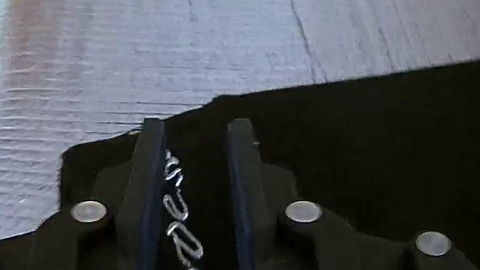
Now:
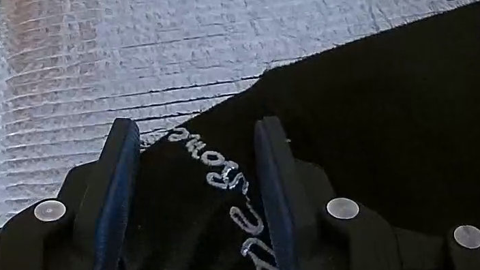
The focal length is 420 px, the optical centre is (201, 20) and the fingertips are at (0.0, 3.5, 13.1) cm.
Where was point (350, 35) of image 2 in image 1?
[290, 83]
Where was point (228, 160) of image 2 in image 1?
[172, 157]
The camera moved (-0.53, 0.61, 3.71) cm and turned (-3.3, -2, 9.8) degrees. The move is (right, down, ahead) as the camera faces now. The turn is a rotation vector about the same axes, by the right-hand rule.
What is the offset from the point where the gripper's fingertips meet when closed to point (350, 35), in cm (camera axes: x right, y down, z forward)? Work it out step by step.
Same point in image 1: (290, 83)
Lens distortion: too large to triangulate
Depth ~ 14.8 cm
Right of the camera ~ 5.5 cm
Down from the camera ~ 0.6 cm
Offset = (right, down, depth) - fingertips = (5.5, 0.6, 14.8) - (0.0, 3.5, 13.1) = (5.5, -2.9, 1.7) cm
Between the fingers? no
